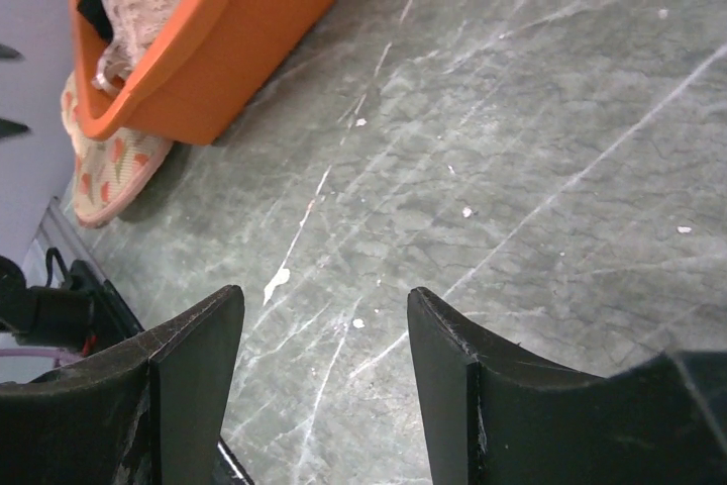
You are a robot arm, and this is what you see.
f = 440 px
Operator: Seen in this image, does the gripper lie right or left of the bag near (145, 25)?
Robot: Right
Operator: Along the horizontal axis, does the orange bin near (225, 40) sit right of the gripper? (Y/N)
Robot: N
Operator: Does a 10 cm forward stroke of the gripper carry the fingertips past the orange bin near (225, 40)? (Y/N)
Robot: N
